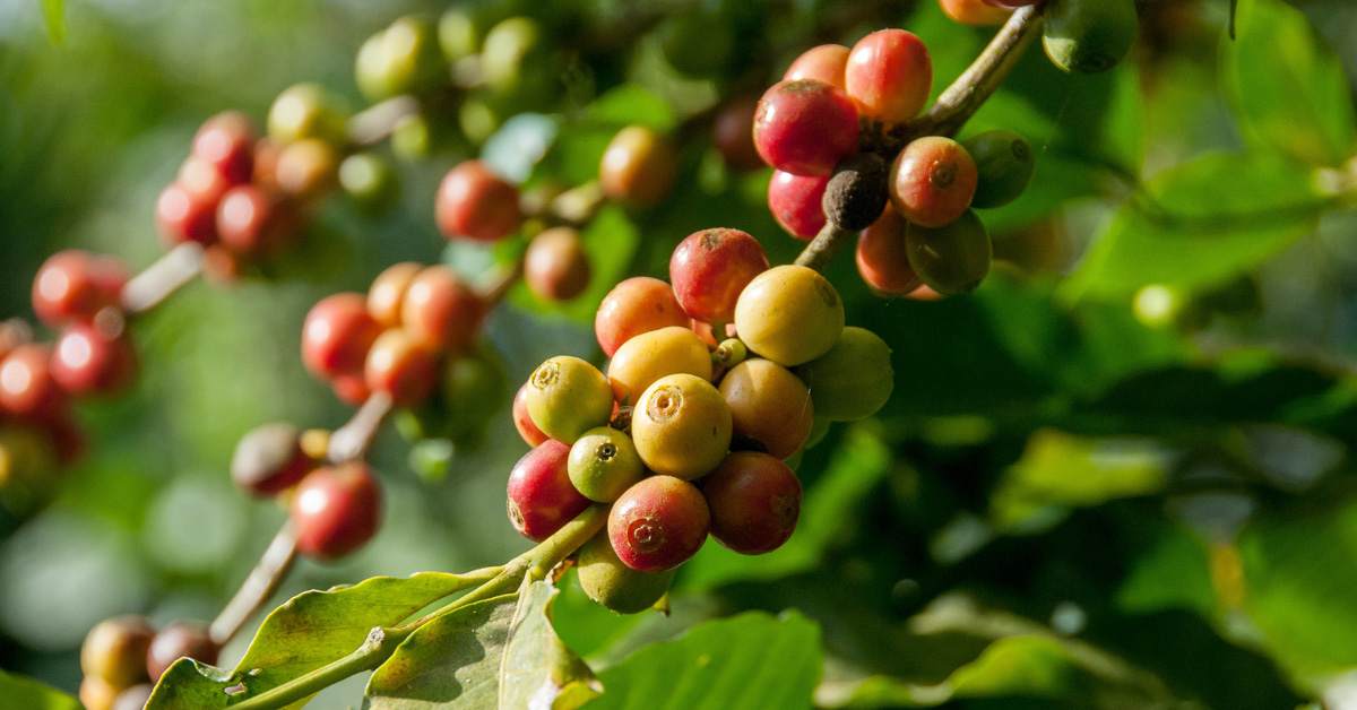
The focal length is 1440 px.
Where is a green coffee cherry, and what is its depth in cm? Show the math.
Pixel: (619, 579)
Endpoints: (579, 559), (658, 600)
Apparent size = sqrt((658 - 579)**2 + (600 - 559)**2) = 89 px
Actual size ~ 1.1 cm
Depth = focal length * actual size / apparent size = 1440 * 1.1 / 89 = 17.8 cm
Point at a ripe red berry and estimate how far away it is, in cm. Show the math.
Pixel: (543, 492)
Endpoints: (536, 540), (551, 440)
Apparent size = sqrt((551 - 536)**2 + (540 - 440)**2) = 101 px
Actual size ~ 1.2 cm
Depth = focal length * actual size / apparent size = 1440 * 1.2 / 101 = 17.1 cm
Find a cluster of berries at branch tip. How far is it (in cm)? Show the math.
Pixel: (690, 413)
Endpoints: (529, 538), (830, 285)
Apparent size = sqrt((830 - 529)**2 + (538 - 285)**2) = 393 px
Actual size ~ 4.7 cm
Depth = focal length * actual size / apparent size = 1440 * 4.7 / 393 = 17.2 cm
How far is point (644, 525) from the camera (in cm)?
16.3
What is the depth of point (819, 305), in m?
0.170
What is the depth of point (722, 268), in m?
0.179
